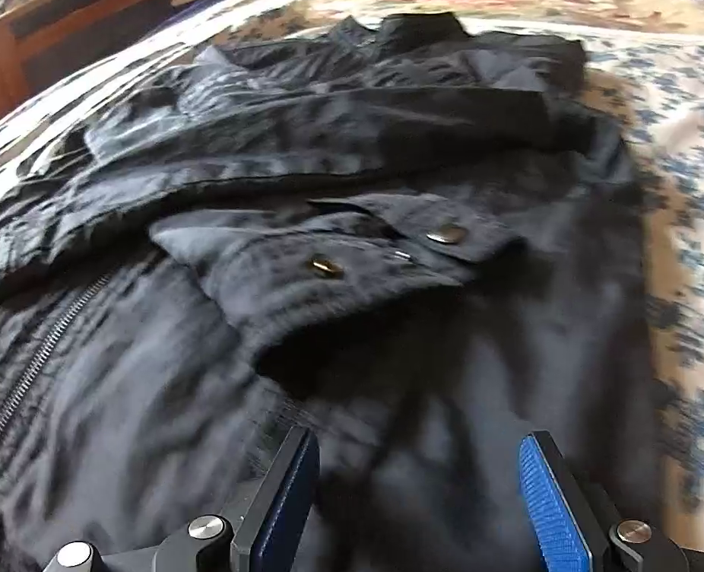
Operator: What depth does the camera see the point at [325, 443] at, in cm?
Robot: 13.2 cm
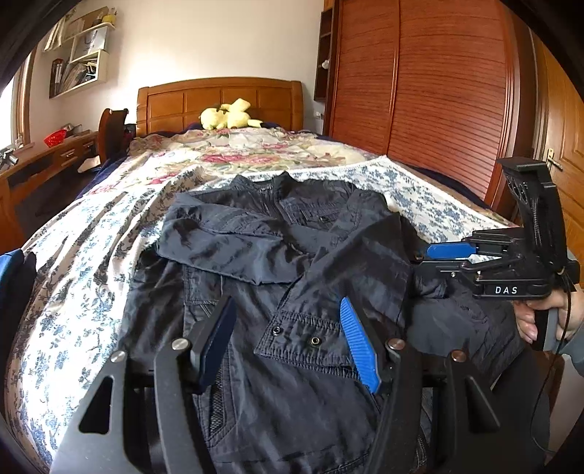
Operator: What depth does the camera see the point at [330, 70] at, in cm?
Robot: 136.2 cm
